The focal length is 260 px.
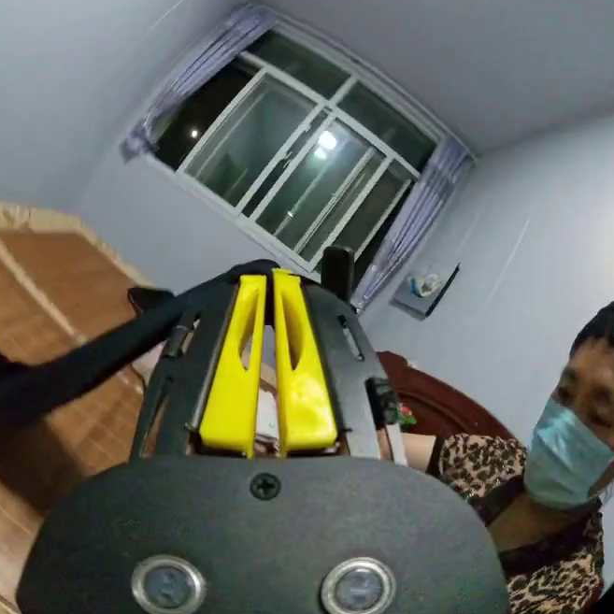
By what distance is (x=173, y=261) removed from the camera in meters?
2.59

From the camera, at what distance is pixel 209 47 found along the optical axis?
6.485 feet

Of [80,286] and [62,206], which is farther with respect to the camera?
[62,206]

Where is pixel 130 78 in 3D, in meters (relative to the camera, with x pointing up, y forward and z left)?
(2.293, 1.605, 1.697)

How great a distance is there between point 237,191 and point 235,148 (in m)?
0.52

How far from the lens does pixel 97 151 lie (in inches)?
77.35

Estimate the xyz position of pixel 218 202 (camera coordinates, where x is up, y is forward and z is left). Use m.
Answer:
(1.121, 2.573, 0.935)

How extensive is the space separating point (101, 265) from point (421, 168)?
11.441ft

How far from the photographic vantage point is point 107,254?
1554 mm

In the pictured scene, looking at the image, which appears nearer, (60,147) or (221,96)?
(60,147)

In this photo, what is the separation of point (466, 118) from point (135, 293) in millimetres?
3705

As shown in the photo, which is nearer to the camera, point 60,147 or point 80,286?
point 80,286

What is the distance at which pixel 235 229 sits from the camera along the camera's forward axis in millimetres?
2655

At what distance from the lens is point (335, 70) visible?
240.2cm

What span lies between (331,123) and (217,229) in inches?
71.34

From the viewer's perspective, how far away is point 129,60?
139.7 cm

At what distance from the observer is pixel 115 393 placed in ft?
2.71

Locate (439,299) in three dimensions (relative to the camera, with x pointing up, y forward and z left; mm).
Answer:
(49, 2284, -1216)

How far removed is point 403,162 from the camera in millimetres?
2782

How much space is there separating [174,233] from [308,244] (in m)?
1.51

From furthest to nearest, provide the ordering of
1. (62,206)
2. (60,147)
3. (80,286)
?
(62,206), (60,147), (80,286)

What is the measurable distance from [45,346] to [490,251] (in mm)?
2943

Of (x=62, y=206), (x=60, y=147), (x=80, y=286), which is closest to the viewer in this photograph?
(x=80, y=286)
